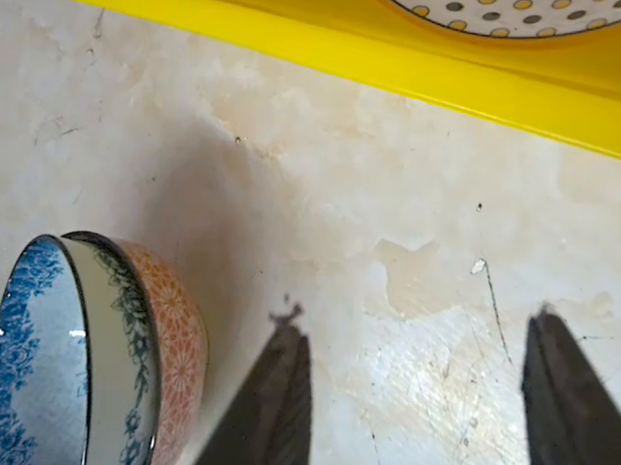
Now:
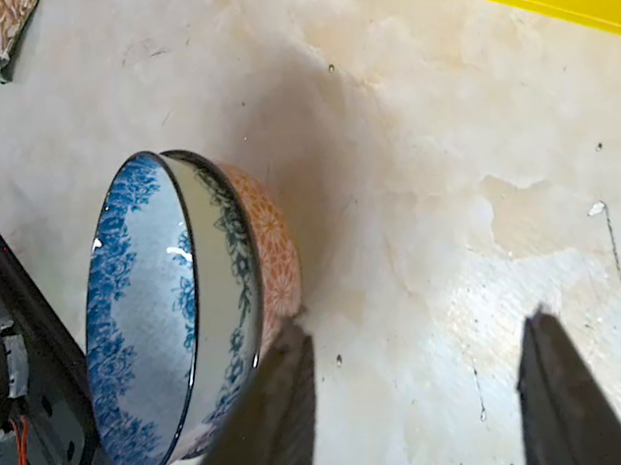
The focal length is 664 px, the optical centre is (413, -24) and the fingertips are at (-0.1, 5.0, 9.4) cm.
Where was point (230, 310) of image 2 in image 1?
[126, 392]
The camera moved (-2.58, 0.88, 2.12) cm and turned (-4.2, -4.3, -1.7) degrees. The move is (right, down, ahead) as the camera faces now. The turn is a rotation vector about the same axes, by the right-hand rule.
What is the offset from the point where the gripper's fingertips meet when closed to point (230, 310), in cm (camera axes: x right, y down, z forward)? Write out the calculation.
In image 1: (126, 392)
Lens distortion: small
Corrected for the turn = (126, 392) rotated by (4.2, 4.3, 1.7) degrees = (183, 309)
Shift in x = 183 - 230 = -47 px
Pixels from centre = 183 - 413 = -230 px
Depth = (focal length × move right - pixels from centre × move ahead) / shift = (664 × (-2.58) - (-230) × 2.12) / (-47) = (-1713.12 - (-487.6)) / (-47) = -1225.52 / (-47) = 26.1 cm
Right of the camera ≈ -7.2 cm
Down from the camera ≈ 12.3 cm
Offset = (right, down, depth) - fingertips = (-7.2, 12.3, 26.1) - (-0.1, 5.0, 9.4) = (-7.1, 7.3, 16.7) cm
Between the fingers? no
